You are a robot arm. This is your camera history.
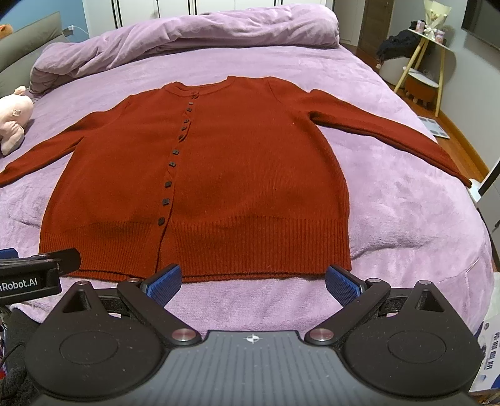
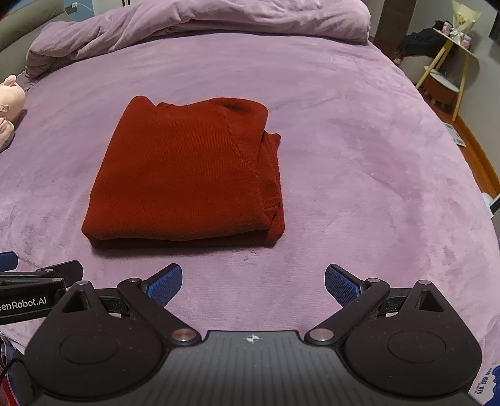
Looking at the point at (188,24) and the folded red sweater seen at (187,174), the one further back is the point at (188,24).
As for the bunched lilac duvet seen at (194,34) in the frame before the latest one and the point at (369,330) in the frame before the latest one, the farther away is the bunched lilac duvet seen at (194,34) in the frame before the latest one.
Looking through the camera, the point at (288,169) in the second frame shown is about 29.8 cm away.
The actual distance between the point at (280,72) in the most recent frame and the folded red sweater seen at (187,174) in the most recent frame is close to 37.9 cm.
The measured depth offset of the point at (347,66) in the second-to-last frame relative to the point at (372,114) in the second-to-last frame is 19.0 cm.
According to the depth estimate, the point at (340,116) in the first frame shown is 40.3 cm from the camera.
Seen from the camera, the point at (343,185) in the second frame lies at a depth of 28.6 cm.
